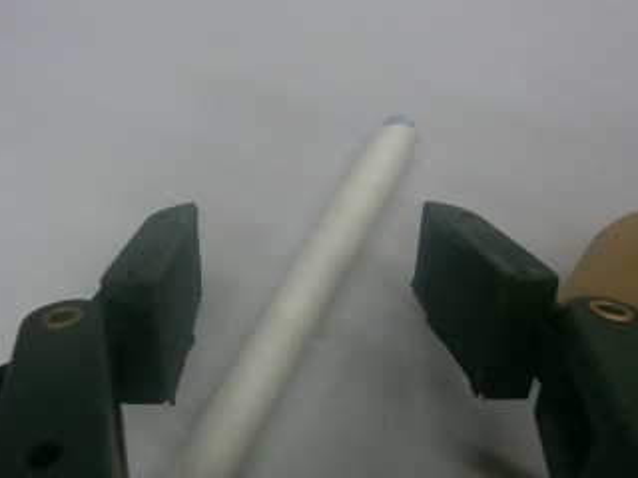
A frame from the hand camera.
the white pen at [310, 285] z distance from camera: 0.099 metres.
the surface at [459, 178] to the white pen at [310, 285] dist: 0.062 metres.
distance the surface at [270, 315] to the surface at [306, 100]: 0.077 metres.
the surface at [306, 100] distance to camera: 0.141 metres.
